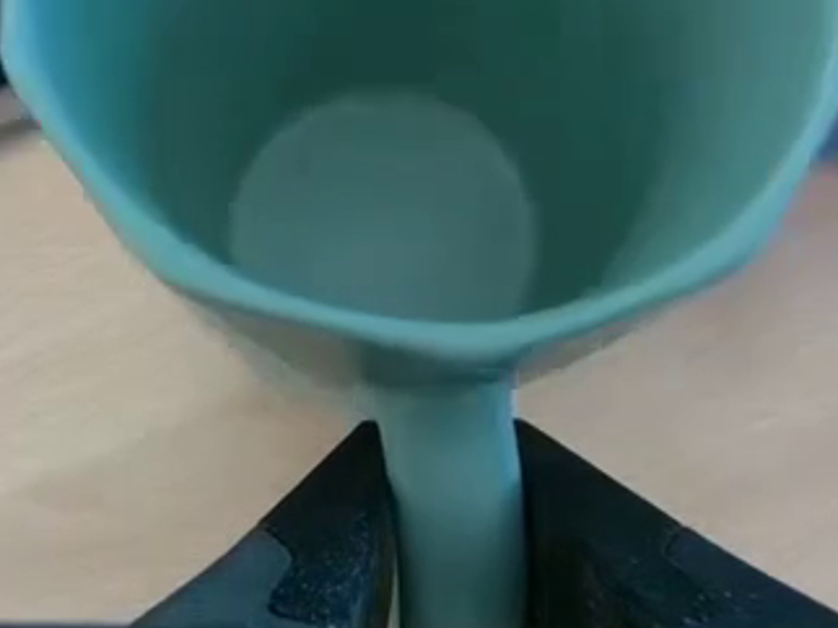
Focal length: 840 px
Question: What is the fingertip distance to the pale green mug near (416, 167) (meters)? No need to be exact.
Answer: 0.05

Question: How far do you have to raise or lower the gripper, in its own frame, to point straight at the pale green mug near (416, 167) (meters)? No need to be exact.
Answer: 0.03 up

